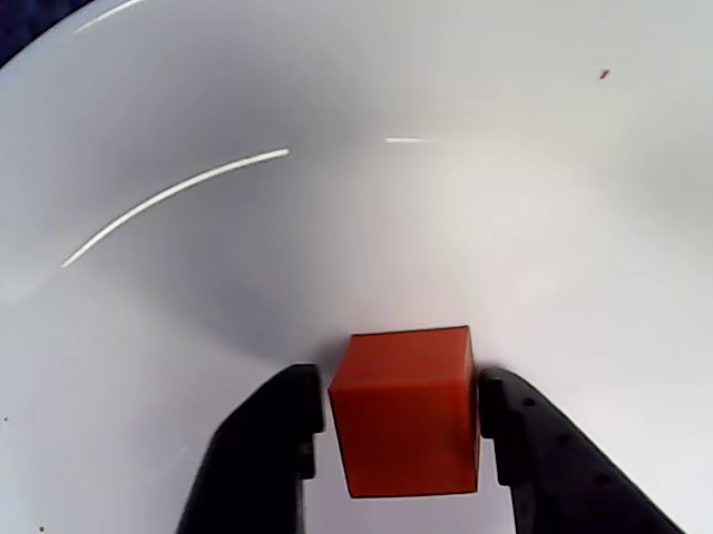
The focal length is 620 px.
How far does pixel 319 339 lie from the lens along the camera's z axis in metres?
0.10

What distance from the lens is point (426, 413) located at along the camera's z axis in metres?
0.09

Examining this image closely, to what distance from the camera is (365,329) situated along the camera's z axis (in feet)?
0.34

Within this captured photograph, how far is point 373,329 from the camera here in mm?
105
